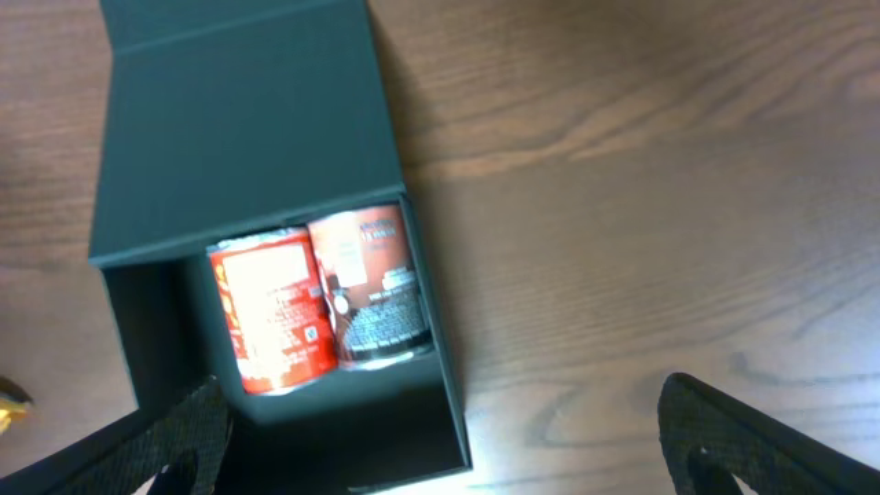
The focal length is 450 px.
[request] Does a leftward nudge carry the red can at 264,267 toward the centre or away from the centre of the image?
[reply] Away from the centre.
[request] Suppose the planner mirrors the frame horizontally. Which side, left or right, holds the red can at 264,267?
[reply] Right.
